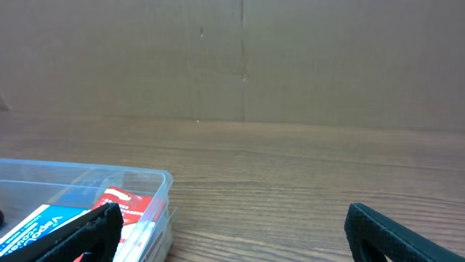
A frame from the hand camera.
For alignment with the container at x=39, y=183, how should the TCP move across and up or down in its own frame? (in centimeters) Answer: left by 26.1 centimeters, then down by 12.6 centimeters
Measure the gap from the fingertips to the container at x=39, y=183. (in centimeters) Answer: 34.4 centimeters
